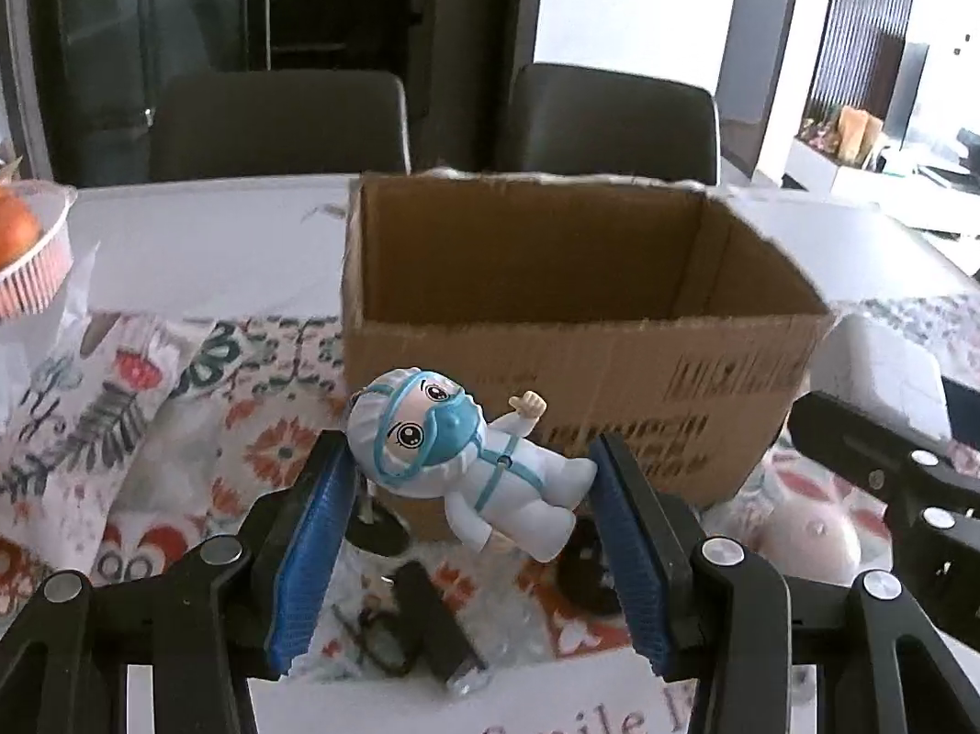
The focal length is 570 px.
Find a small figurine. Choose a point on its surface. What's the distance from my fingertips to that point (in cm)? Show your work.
Where the fingertips would meet: at (469, 449), depth ≈ 13.1 cm
Small figurine: at (468, 460), depth ≈ 10.4 cm
Forward = object depth - fingertip depth = 10.4 - 13.1 = -2.7 cm
Right of the fingertips ≈ 0.0 cm
Down from the fingertips ≈ -0.5 cm
Total distance = sqrt(forward^2 + right^2 + down^2) = sqrt((-2.7)^2 + 0.0^2 + (-0.5)^2) = 2.7 cm
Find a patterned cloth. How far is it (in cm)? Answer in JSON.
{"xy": [73, 441], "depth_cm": 25.5}
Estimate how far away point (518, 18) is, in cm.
136.5
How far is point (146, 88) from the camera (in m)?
1.39
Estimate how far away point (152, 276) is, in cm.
48.2
